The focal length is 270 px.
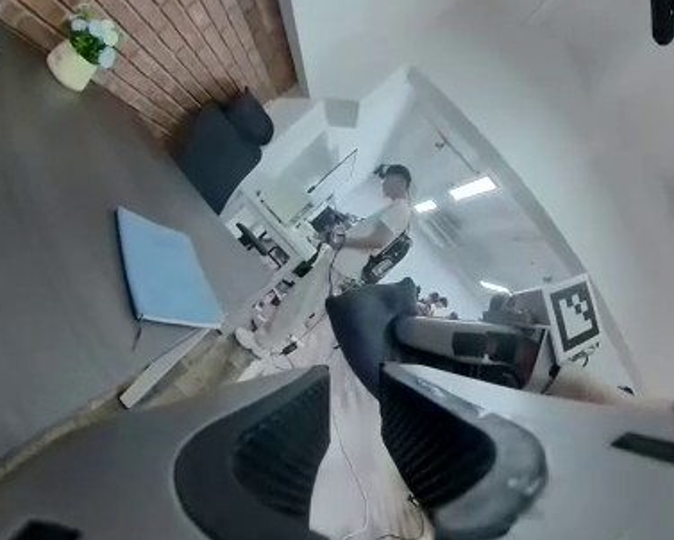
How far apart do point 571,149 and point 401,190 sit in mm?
1371

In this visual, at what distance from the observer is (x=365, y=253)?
1.735 metres

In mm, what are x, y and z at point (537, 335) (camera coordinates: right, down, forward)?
(161, 57, 188)

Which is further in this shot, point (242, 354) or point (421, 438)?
point (242, 354)

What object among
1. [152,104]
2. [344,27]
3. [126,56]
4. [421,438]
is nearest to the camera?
[421,438]

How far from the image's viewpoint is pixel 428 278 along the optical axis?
4.968 metres

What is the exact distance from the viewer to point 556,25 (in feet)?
3.911

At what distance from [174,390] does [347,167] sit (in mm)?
2604

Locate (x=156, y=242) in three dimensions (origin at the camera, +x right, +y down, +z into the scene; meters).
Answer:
(-0.297, -0.039, 0.399)

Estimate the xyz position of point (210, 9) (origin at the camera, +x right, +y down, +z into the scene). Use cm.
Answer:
(-43.2, -83.6, 60.6)

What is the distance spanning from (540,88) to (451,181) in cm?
259.1

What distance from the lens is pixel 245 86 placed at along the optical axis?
103.2cm

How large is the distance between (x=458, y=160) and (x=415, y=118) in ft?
2.811

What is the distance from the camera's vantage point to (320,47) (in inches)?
39.54

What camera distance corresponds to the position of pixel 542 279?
397.2 cm

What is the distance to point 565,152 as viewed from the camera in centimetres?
150.2

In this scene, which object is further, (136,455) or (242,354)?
(242,354)

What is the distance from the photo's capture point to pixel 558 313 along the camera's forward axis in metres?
0.185

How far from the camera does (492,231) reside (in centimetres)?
422.0

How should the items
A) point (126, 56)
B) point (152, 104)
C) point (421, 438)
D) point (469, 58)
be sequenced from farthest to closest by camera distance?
1. point (469, 58)
2. point (152, 104)
3. point (126, 56)
4. point (421, 438)

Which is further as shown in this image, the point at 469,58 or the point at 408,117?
the point at 408,117

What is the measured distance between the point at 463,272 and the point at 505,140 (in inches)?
149.56

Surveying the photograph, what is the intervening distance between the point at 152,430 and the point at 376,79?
1779mm
